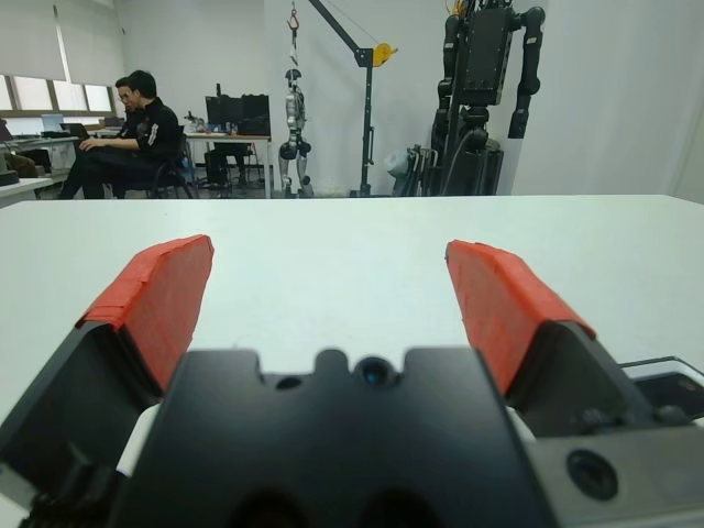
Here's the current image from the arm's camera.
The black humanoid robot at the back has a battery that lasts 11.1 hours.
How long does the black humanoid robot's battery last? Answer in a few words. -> 11.1 hours
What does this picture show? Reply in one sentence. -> A gripper with red-padded fingers is held open over an empty stretch of white table, with people seated at desks and humanoid robots in the room behind.
In this picture, how far from the camera is the spot at pixel 46,328? Use cm. -> about 25 centimeters
how far between the hoist at 364,57 and the spot at pixel 46,328
Use cm. -> about 245 centimeters
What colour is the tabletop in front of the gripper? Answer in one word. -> White
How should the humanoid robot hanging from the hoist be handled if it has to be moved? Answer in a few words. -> Keep it supported and lower it slowly.
